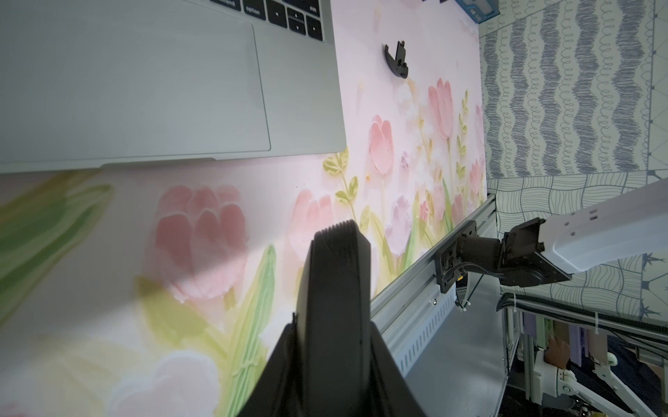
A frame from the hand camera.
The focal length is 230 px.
the trackpad @ x=145, y=90 left/right of gripper ... left
the trackpad @ x=145, y=90 distance to camera ... 12.9 centimetres
